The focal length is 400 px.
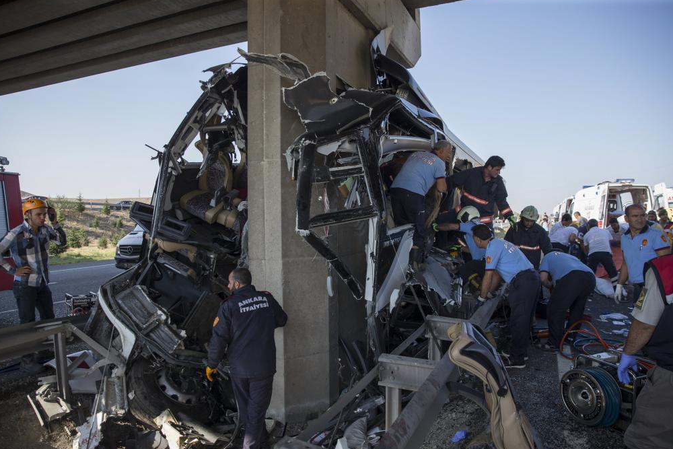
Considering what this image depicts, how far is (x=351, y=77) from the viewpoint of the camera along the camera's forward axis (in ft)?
15.1

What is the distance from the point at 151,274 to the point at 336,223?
2.50 metres

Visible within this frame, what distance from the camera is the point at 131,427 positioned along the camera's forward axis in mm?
3845

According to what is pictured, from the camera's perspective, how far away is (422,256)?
4.82 metres

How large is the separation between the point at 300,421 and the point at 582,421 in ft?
7.98

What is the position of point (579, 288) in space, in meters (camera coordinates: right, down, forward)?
(3.01, 0.79, 5.01)

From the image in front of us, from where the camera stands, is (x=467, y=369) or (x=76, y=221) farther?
(x=76, y=221)

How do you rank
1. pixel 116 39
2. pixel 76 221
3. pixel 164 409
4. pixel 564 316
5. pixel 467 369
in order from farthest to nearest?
pixel 76 221, pixel 116 39, pixel 564 316, pixel 164 409, pixel 467 369

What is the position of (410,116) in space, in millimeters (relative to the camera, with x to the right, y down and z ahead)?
(762, -1111, 4146)

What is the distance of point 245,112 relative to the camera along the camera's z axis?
4.67 metres

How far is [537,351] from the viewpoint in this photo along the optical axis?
5.17 meters

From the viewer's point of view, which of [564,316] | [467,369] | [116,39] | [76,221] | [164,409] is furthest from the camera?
[76,221]

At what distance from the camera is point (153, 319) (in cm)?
389

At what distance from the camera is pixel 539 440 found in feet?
7.86

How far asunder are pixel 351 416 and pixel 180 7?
5.39 metres

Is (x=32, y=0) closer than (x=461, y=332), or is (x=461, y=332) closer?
(x=461, y=332)

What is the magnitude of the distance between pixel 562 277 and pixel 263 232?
3857 mm

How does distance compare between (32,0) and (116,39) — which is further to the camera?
(116,39)

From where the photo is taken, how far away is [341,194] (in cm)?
409

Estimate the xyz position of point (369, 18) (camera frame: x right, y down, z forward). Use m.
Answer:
(0.39, -2.42, 4.75)

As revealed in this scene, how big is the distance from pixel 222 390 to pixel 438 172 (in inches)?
135

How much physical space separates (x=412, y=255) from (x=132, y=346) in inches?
118

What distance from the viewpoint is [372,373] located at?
3141 millimetres
